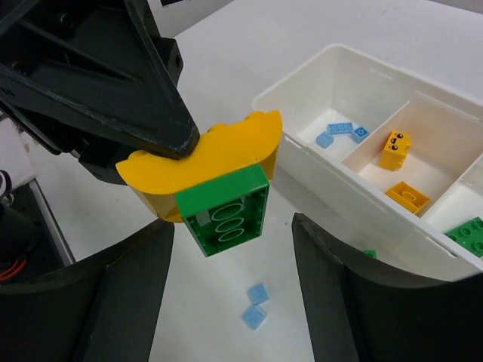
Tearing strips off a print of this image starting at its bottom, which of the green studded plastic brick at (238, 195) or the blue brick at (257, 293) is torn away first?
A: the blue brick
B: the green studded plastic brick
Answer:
A
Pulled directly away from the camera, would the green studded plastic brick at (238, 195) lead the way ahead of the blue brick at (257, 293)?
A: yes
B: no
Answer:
B
